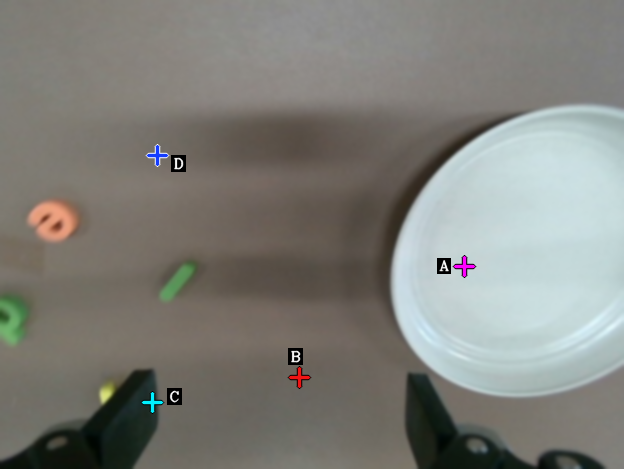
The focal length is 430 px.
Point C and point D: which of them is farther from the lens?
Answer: point D
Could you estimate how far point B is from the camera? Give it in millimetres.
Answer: around 320 mm
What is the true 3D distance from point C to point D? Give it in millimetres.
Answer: around 161 mm
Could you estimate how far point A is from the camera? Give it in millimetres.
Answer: around 284 mm
